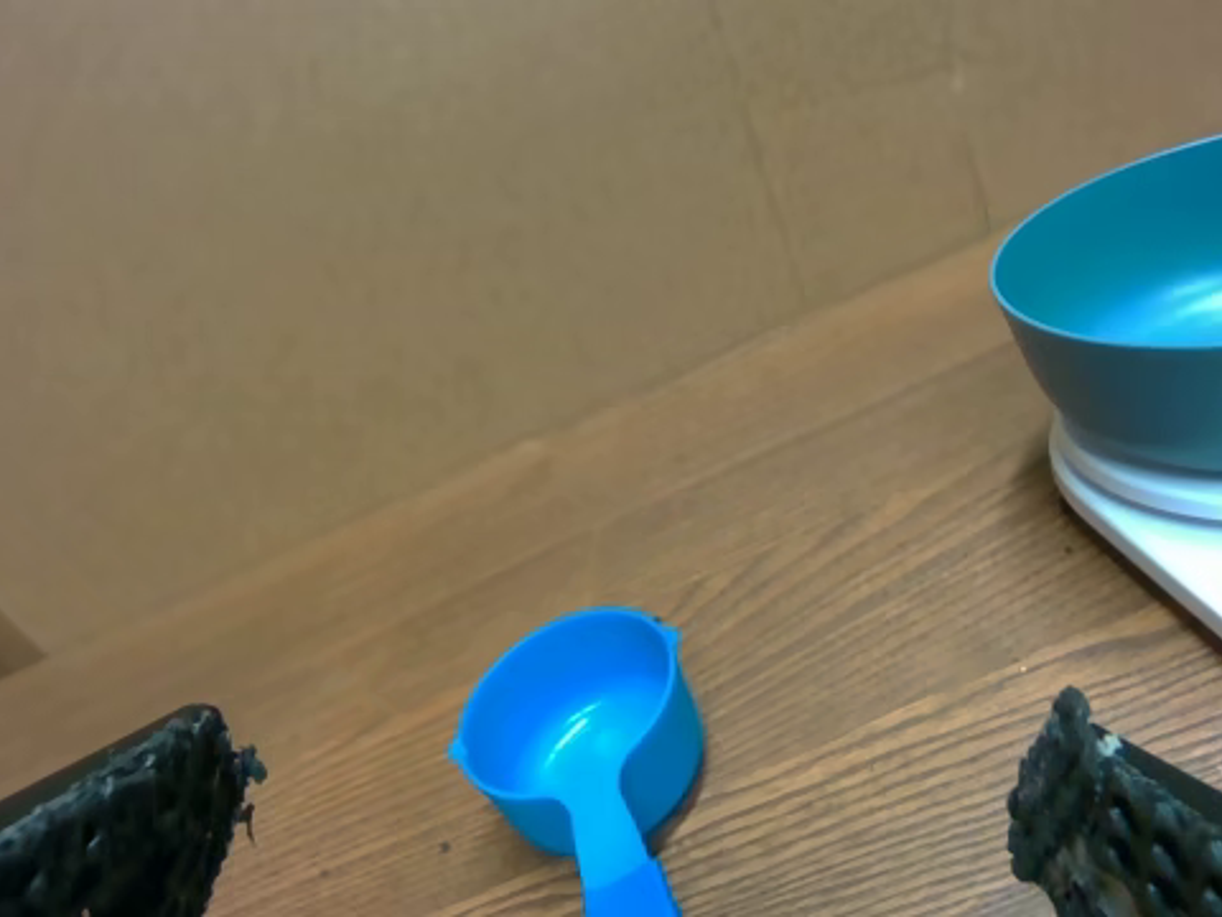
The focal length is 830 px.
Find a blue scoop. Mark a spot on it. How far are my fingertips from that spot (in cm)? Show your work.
Where the fingertips would meet: pixel (637, 753), depth ≈ 9.5 cm
Blue scoop: pixel (576, 750), depth ≈ 33.1 cm
Ahead = object depth - fingertip depth = 33.1 - 9.5 = 23.6 cm
Right of the fingertips ≈ -2.7 cm
Down from the fingertips ≈ 8.2 cm
Total distance = √(ahead² + right² + down²) = √(23.6² + (-2.7)² + 8.2²) = 25.1 cm
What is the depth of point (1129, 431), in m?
0.272
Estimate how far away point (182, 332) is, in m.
0.554
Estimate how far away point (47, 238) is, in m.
0.519
